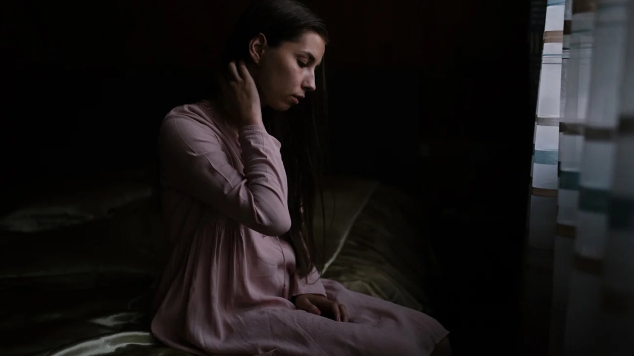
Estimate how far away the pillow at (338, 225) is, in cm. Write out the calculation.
Edge pixels: (375, 180), (321, 274)
Real span ≈ 37.3 cm
Span in the image = √((375 − 321)² + (274 − 180)²) = 108 px
Focal length ≈ 590 px
Depth = focal length × real span / span in the image = 590 × 37.3 / 108 = 203.8 cm
